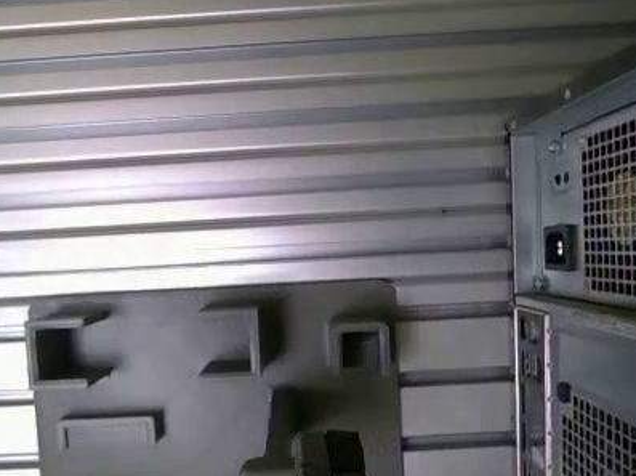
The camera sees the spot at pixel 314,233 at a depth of 374mm.
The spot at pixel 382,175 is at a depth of 376mm.
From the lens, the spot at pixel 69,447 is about 359mm away.
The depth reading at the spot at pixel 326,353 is 368mm.
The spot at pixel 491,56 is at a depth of 378mm.
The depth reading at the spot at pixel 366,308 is 371mm.
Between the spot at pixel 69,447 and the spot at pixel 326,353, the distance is 162mm.
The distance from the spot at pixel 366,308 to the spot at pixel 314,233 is 53mm.
